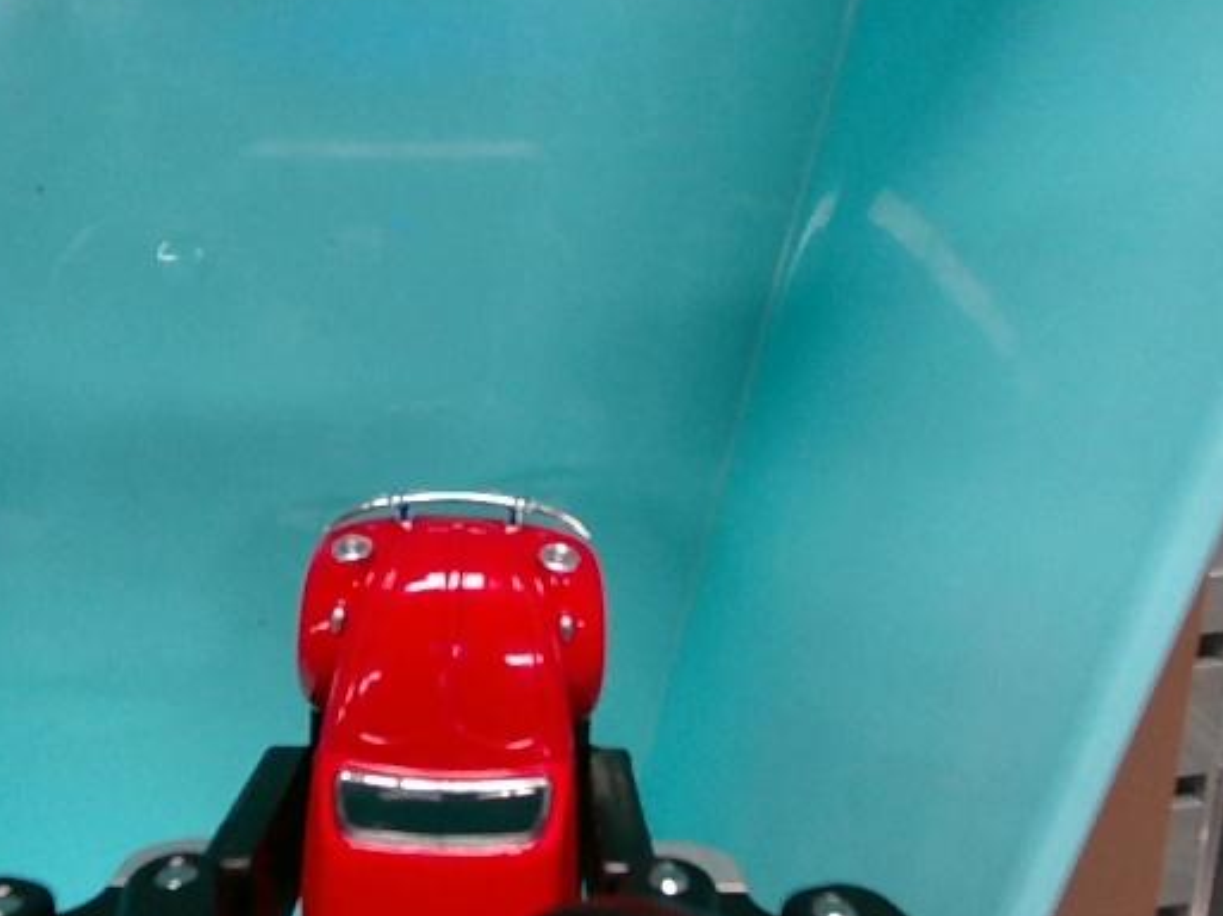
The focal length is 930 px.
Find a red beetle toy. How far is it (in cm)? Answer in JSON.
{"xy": [449, 619], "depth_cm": 13.4}
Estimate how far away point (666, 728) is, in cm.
22.2
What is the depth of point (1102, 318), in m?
0.123
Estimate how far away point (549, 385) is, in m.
0.187
